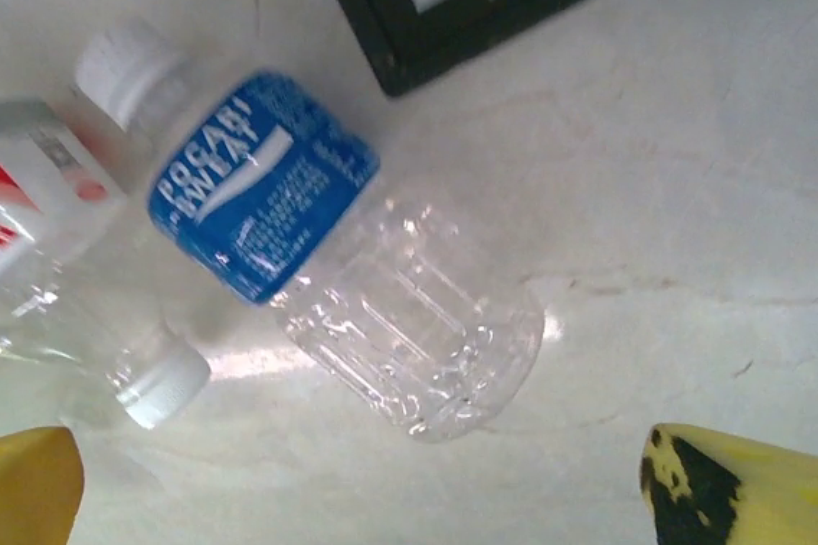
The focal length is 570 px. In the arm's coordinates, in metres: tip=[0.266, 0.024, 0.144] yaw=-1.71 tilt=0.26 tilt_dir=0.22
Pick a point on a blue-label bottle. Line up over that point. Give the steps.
Blue-label bottle: pixel (316, 240)
Where the gripper would land: (388, 260)
Error right in the image ~ -0.018 m
Error up in the image ~ 0.021 m
Image right, in the arm's axes = (cos(yaw), sin(yaw)) = (cos(-1.71), sin(-1.71)) = (-0.139, -0.990)
Image up, in the arm's axes = (-sin(yaw), cos(yaw)) = (0.990, -0.139)
Move = error right * image right + error up * image up = -0.018 * (-0.139, -0.990) + 0.021 * (0.990, -0.139) = (0.023, 0.015) m
Goal = tip + move = (0.266, 0.024) + (0.023, 0.015) = (0.289, 0.039) m
Length of the move = sqrt(0.023**2 + 0.015**2) = 0.027 m
Lined up already (within 0.02 m)? 0.027 >= 0.02, so no
